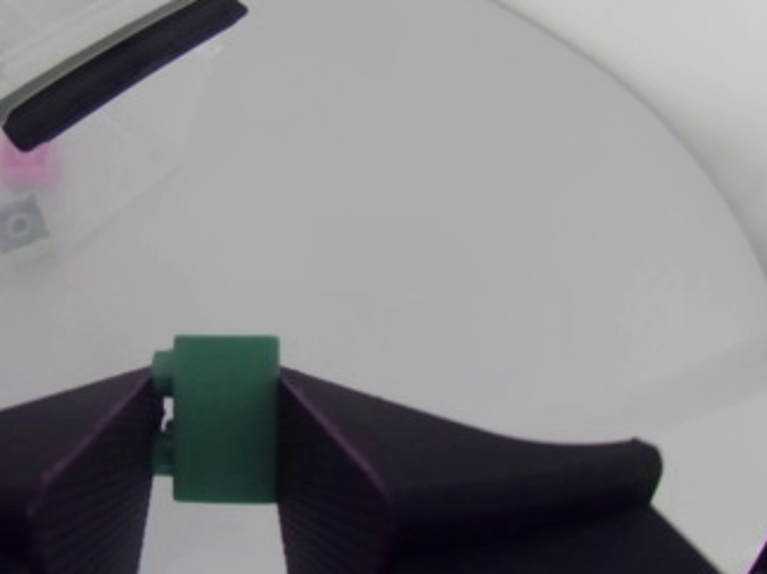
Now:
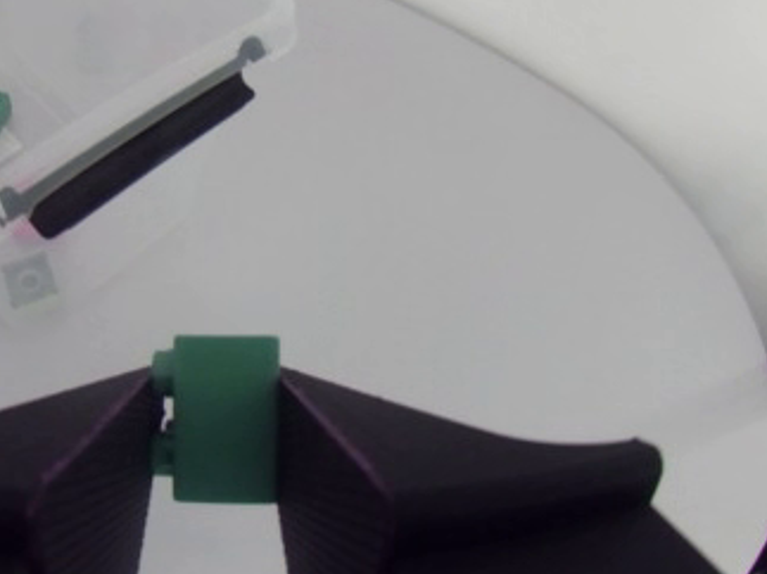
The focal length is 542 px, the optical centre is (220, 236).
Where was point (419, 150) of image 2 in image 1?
[425, 98]
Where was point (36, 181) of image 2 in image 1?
[12, 89]
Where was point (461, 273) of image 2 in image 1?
[473, 222]
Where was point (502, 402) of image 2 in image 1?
[518, 355]
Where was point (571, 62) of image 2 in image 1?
[578, 17]
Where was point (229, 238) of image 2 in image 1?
[229, 183]
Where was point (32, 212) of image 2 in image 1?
[5, 120]
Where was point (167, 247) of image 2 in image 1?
[164, 193]
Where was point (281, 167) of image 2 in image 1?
[283, 112]
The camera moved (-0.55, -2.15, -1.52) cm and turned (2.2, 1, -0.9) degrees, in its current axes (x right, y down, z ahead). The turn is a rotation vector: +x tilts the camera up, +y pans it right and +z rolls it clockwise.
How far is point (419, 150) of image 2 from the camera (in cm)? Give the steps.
In image 1: (425, 98)
Lens distortion: too large to triangulate
Depth by eye ≈ 43.1 cm
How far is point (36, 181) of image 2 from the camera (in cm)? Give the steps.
In image 1: (12, 89)
Lens distortion: too large to triangulate
Depth by eye ≈ 16.2 cm
